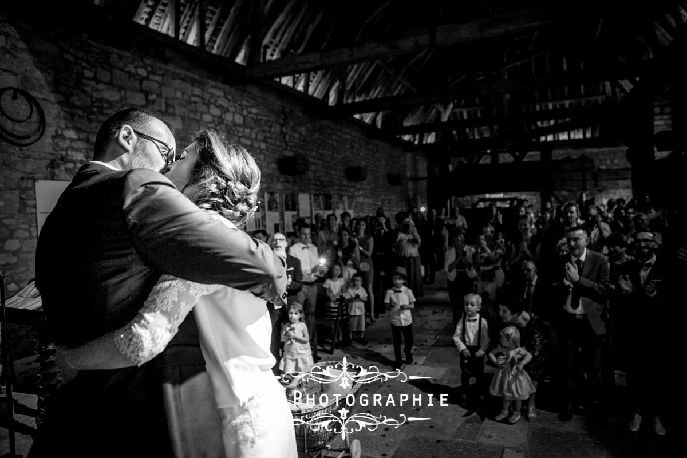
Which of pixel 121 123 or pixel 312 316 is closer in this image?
pixel 121 123

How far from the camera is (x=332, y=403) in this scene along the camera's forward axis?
98.1 inches

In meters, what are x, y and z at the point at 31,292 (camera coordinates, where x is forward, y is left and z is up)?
(2.85, 2.09, -0.43)

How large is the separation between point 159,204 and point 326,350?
4815 millimetres

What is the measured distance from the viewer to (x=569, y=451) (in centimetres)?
300

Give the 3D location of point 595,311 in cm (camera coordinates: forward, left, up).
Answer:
(359, -213, -70)

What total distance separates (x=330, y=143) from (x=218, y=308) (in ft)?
34.4

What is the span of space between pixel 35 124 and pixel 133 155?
15.0ft

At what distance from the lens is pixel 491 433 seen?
3316 millimetres

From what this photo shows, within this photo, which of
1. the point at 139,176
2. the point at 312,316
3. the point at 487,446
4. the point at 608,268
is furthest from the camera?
the point at 312,316

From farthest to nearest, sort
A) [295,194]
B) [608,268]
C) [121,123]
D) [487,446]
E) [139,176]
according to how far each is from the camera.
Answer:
[295,194] → [608,268] → [487,446] → [121,123] → [139,176]

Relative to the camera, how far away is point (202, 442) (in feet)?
3.66

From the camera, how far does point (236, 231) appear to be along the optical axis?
1.08 metres

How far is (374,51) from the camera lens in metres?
6.61

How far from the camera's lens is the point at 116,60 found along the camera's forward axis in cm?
575

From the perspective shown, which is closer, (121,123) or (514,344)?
(121,123)

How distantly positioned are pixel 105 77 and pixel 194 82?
1.62 meters

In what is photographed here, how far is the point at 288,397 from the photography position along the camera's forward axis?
2.69 meters

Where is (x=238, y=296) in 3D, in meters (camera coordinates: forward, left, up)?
(1.15, 0.28, -0.18)

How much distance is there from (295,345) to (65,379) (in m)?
3.04

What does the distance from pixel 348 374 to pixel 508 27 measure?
521 centimetres

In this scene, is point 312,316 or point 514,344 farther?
point 312,316

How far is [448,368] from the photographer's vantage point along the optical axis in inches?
184
